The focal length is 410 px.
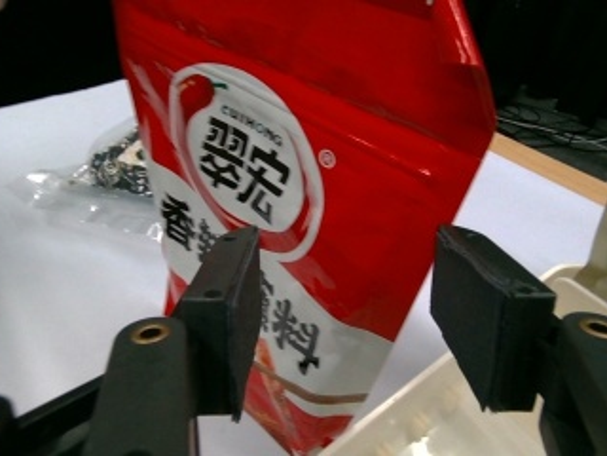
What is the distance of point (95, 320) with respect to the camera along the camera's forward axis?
0.906ft

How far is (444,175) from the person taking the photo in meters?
0.113

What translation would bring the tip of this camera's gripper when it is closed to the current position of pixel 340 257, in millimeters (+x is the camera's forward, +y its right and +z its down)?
(27, 1, 3)

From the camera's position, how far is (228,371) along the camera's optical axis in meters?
0.073

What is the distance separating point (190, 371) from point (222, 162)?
0.106m

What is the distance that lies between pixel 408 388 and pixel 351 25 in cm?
15.0

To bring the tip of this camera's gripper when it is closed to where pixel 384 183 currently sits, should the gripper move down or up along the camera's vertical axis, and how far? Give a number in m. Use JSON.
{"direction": "up", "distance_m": 0.020}

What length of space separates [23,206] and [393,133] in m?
0.366

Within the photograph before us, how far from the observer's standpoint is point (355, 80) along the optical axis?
0.389ft

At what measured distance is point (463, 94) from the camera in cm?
10.5

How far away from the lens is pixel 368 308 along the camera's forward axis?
14.0 cm

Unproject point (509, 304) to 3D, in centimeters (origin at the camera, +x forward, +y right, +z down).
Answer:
(6.9, 3.5, 1.3)

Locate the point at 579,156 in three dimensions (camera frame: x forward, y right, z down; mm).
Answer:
(1632, 1117, -288)

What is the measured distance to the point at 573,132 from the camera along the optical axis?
1774mm

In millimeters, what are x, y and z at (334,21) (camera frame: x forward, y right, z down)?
(115, 9, -58)

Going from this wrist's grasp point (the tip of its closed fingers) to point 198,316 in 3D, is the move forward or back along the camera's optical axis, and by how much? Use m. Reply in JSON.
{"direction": "back", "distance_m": 0.040}

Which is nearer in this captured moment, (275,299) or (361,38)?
(361,38)

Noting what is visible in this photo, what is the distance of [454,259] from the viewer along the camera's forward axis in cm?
8.7

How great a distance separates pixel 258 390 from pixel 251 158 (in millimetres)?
112

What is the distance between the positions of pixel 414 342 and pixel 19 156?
418mm

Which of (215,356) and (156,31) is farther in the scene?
(156,31)

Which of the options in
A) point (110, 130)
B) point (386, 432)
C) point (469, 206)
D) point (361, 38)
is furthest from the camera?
point (110, 130)

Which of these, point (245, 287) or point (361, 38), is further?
point (361, 38)

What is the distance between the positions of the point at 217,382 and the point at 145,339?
0.050 ft

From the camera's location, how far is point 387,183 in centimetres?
12.1

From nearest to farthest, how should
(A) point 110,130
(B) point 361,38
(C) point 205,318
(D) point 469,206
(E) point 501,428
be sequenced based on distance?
(C) point 205,318
(B) point 361,38
(E) point 501,428
(D) point 469,206
(A) point 110,130

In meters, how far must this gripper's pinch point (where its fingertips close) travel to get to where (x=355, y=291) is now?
0.032
